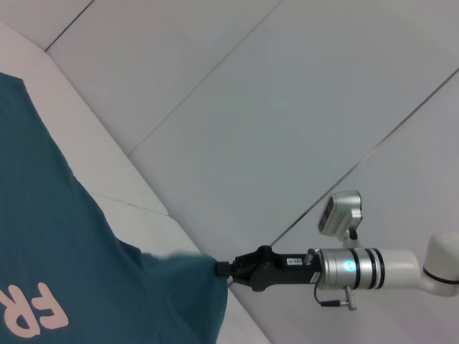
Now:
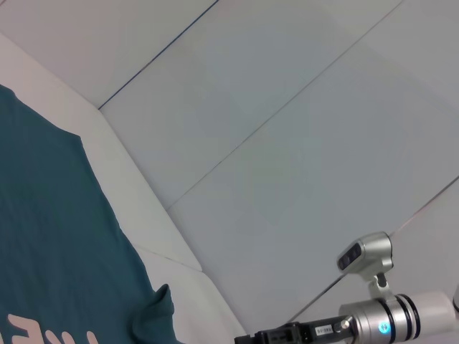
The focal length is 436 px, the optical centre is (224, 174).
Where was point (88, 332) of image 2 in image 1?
[40, 284]
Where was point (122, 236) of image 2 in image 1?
[77, 183]
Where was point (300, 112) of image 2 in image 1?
[261, 44]
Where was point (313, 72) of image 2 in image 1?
[273, 0]
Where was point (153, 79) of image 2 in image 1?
[102, 15]
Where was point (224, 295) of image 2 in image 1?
[192, 237]
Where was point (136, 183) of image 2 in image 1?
[92, 128]
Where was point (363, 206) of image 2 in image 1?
[328, 139]
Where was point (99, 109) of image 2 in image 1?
[45, 51]
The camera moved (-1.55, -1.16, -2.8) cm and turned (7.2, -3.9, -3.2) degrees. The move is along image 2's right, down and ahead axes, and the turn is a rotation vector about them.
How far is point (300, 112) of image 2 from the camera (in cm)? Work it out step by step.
Same point in image 1: (261, 44)
Lens distortion: small
Corrected for the turn = (261, 44) rotated by (-7.2, 3.9, 3.2) degrees = (295, 104)
Parallax in y = 104 - 112 = -8 px, too small to triangulate
Depth by eye ≈ 100.0 cm
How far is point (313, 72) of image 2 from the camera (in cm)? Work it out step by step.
Same point in image 1: (273, 0)
Lens distortion: small
Corrected for the turn = (273, 0) rotated by (-7.2, 3.9, 3.2) degrees = (309, 63)
Parallax in y = 63 - 72 = -9 px, too small to triangulate
Depth by eye ≈ 101.9 cm
